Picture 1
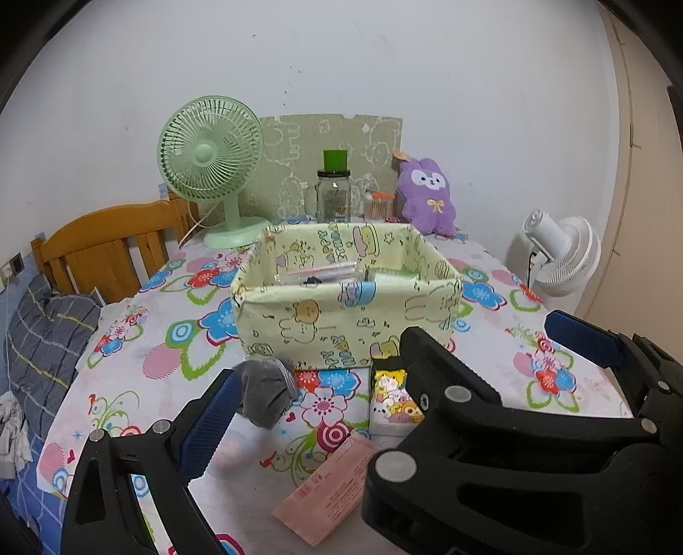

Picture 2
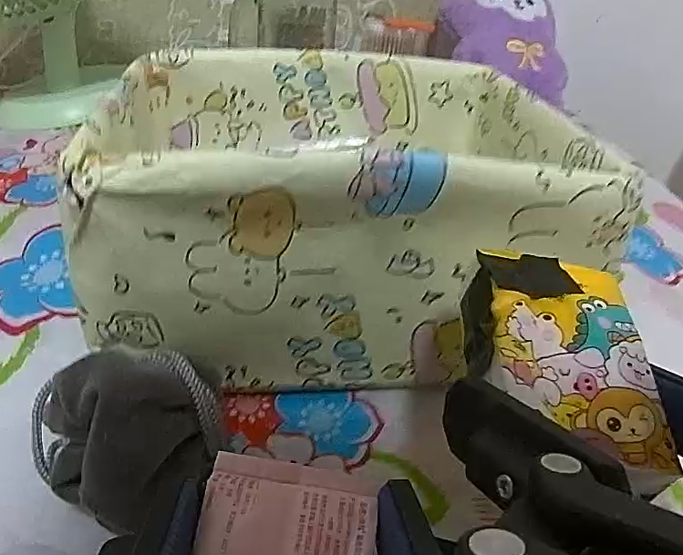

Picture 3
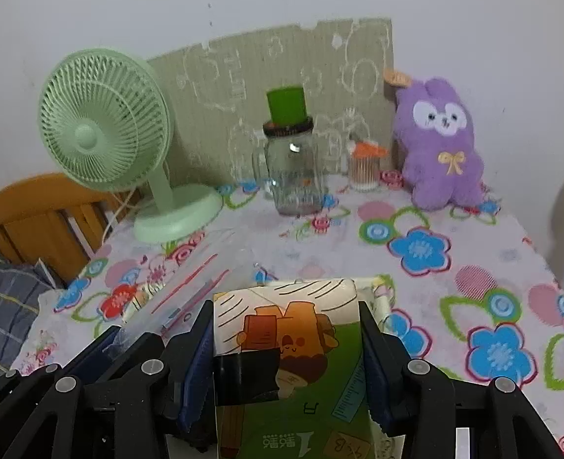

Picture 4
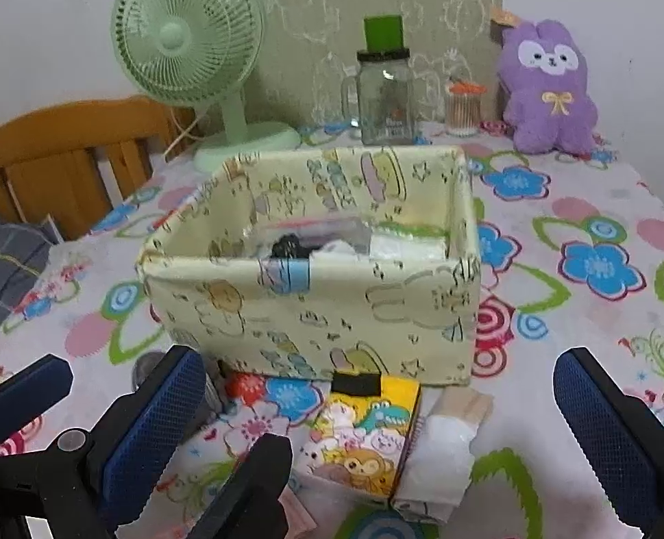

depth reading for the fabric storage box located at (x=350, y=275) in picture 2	0.18 m
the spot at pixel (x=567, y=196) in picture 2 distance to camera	0.17 m
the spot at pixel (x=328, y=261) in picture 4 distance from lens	0.20 m
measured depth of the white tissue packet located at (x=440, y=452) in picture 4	0.20 m
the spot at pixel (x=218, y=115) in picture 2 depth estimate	0.28 m
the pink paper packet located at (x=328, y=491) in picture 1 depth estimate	0.14 m
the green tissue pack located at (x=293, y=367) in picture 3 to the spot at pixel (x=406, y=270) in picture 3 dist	0.28 m
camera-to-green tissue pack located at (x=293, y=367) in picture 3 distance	0.09 m
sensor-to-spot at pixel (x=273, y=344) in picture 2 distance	0.19 m
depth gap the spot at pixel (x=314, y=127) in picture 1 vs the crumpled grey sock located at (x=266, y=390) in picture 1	0.37 m
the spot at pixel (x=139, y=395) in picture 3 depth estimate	0.06 m
